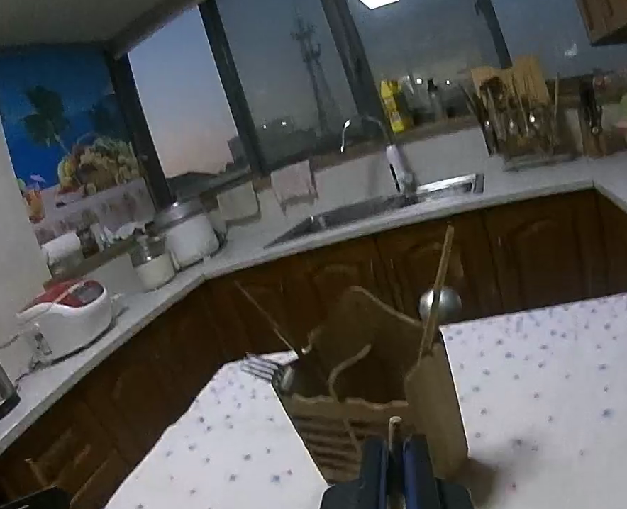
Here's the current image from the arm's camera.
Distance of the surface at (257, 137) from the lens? 7.3 ft
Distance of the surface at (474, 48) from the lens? 5.7 ft
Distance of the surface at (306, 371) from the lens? 1.3 ft
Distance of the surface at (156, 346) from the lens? 4.6 ft
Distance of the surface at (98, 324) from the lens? 4.3 ft
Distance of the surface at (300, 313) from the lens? 5.2 ft
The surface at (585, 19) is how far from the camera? 4.5 ft
